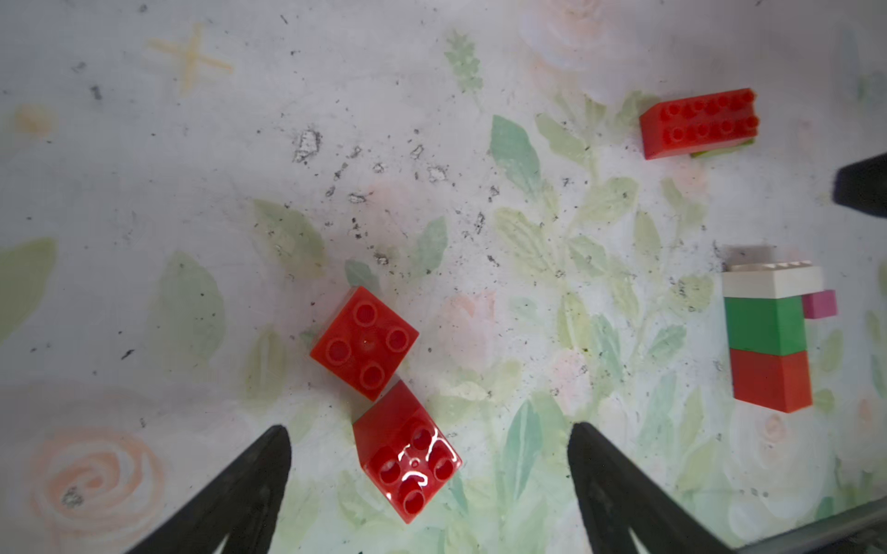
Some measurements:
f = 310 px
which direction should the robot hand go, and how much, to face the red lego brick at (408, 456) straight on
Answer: Left 0.011 m, down 0.034 m.
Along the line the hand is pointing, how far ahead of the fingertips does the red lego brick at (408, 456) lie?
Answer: 0.018 m.
